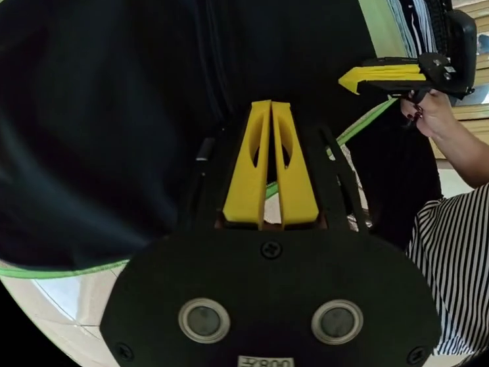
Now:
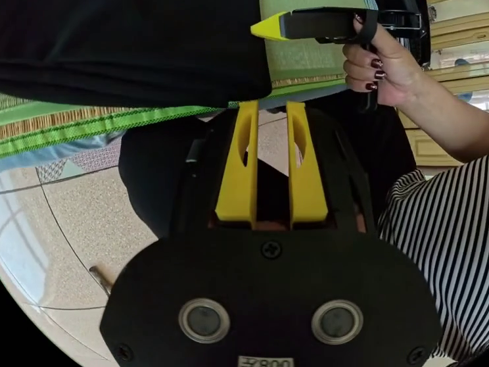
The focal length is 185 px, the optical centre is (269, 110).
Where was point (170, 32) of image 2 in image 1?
[186, 160]
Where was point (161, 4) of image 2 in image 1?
[164, 127]
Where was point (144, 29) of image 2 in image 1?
[158, 169]
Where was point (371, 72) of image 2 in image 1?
moved
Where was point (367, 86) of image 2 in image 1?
moved
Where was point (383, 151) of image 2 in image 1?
[409, 179]
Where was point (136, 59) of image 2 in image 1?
[162, 205]
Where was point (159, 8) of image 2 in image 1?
[164, 134]
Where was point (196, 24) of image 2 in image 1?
[211, 137]
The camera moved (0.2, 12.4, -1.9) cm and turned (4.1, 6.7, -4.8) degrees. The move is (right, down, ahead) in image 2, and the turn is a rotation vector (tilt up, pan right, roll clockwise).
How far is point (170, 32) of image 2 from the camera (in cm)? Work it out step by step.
Same point in image 1: (186, 160)
Lens distortion: too large to triangulate
Depth: about 15.7 cm
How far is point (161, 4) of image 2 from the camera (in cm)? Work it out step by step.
Same point in image 1: (164, 127)
Lens distortion: too large to triangulate
Depth: about 15.2 cm
